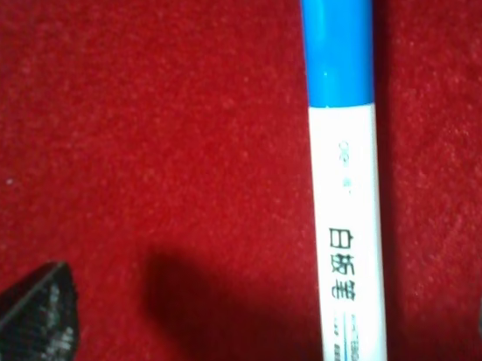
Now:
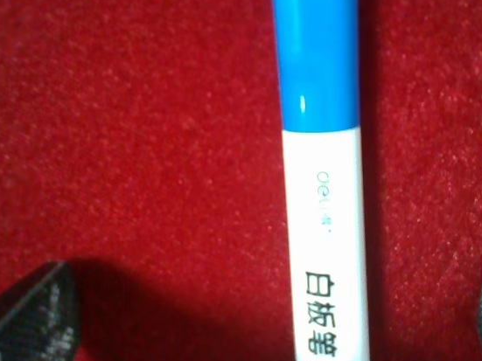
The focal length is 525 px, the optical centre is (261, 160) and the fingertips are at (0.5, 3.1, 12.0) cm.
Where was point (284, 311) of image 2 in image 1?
[310, 266]
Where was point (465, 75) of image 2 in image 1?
[465, 59]
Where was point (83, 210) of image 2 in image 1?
[139, 179]
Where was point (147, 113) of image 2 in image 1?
[193, 95]
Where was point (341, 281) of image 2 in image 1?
[359, 236]
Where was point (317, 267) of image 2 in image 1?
[339, 223]
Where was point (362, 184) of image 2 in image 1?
[377, 153]
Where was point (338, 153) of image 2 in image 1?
[356, 125]
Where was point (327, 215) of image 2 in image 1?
[347, 178]
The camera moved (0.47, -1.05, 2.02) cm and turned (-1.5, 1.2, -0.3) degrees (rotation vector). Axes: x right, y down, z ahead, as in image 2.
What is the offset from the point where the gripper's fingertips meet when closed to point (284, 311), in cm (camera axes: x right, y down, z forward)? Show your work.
Same point in image 1: (310, 266)
Lens distortion: small
Corrected for the turn = (310, 266) rotated by (1.5, -1.2, 0.3) degrees = (298, 252)
Parallax in y = 252 - 311 = -59 px
Pixels from centre = 252 - 160 = 92 px
Depth = (focal length * move down - pixels from centre * move ahead) / parallax = (525 * (-1.05) - 92 * 2.02) / (-59) = (-551.25 - 185.84) / (-59) = -737.09 / (-59) = 12.5 cm
Right of the camera = (x - centre x) * depth / focal length = (284 - 261) * 12.5 / 525 = 0.5 cm
Down from the camera = (y - centre y) * depth / focal length = (311 - 160) * 12.5 / 525 = 3.6 cm
From the fingertips = (right, down, depth) - fingertips = (0.5, 3.6, 12.5) - (0.5, 3.1, 12.0) = (0.0, 0.5, 0.5) cm
Would the fingertips close on that exact spot? yes
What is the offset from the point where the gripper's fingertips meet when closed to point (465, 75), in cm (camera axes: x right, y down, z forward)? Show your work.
Same point in image 1: (465, 59)
Lens distortion: small
Corrected for the turn = (465, 59) rotated by (1.5, -1.2, 0.3) degrees = (454, 47)
Parallax in y = 47 - 75 = -28 px
Pixels from centre = 47 - 160 = -113 px
Depth = (focal length * move down - pixels from centre * move ahead) / parallax = (525 * (-1.05) - (-113) * 2.02) / (-28) = (-551.25 - (-228.26)) / (-28) = -322.99 / (-28) = 11.5 cm
Right of the camera = (x - centre x) * depth / focal length = (465 - 261) * 11.5 / 525 = 4.5 cm
Down from the camera = (y - centre y) * depth / focal length = (75 - 160) * 11.5 / 525 = -1.9 cm
From the fingertips = (right, down, depth) - fingertips = (4.5, -1.9, 11.5) - (0.5, 3.1, 12.0) = (4.0, -5.0, -0.5) cm
Would the fingertips close on that exact spot? no
